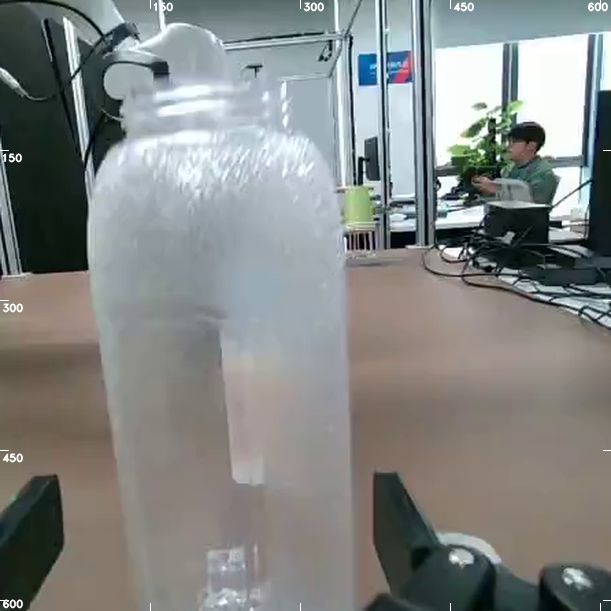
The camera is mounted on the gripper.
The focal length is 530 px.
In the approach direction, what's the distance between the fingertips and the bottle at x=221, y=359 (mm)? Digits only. 12
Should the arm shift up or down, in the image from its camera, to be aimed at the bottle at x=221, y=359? up
